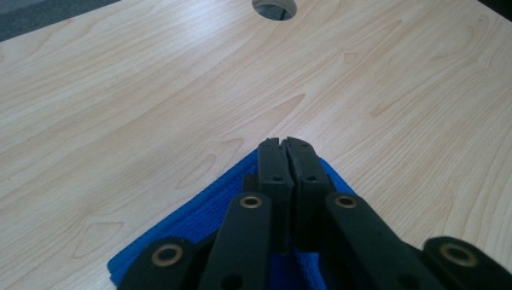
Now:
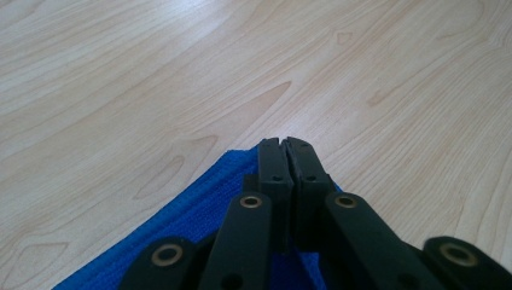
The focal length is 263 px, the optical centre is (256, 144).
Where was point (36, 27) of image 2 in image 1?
[91, 44]
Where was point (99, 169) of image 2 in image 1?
[146, 164]
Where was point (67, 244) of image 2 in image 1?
[122, 224]
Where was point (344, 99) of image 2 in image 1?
[350, 110]
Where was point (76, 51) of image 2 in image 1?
[124, 65]
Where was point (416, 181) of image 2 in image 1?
[412, 181]
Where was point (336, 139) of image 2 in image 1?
[343, 144]
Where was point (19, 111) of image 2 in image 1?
[80, 114]
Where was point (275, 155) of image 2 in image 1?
on the gripper
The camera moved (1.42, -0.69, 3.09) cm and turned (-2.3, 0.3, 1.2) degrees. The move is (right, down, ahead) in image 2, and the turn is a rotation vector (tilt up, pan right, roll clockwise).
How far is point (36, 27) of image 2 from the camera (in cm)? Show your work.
Match in image 1: (91, 44)
Lens distortion: small
Without the rotation = (91, 44) rotated by (2.3, -0.3, -1.2) degrees = (84, 35)
Parallax in x = 84 - 36 = 48 px
Pixels from centre = 84 - 256 = -172 px
Depth = (focal length * move right - pixels from centre * move ahead) / parallax = (263 * 1.42 - (-172) * 3.09) / 48 = (373.46 - (-531.48)) / 48 = 904.94 / 48 = 18.9 cm
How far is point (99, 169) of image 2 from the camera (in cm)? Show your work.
Match in image 1: (146, 164)
Lens distortion: small
Without the rotation = (146, 164) rotated by (2.3, -0.3, -1.2) degrees = (145, 156)
Parallax in x = 145 - 99 = 46 px
Pixels from centre = 145 - 256 = -111 px
Depth = (focal length * move right - pixels from centre * move ahead) / parallax = (263 * 1.42 - (-111) * 3.09) / 46 = (373.46 - (-342.99)) / 46 = 716.45 / 46 = 15.6 cm
